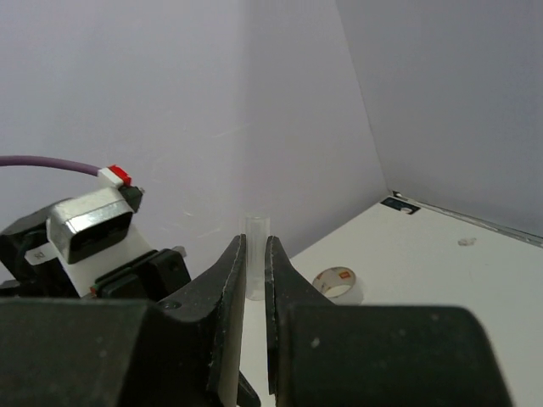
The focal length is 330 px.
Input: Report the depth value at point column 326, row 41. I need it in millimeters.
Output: about 730 mm
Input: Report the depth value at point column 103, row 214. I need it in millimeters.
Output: about 204 mm
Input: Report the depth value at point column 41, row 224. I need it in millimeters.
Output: about 253 mm
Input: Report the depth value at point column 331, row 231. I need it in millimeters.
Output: about 876 mm
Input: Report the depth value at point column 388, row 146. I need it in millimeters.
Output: about 818 mm
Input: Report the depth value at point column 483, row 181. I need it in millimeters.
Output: about 628 mm
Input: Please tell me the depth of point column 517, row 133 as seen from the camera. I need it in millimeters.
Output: about 526 mm
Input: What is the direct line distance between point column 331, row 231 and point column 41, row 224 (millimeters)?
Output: about 708 mm
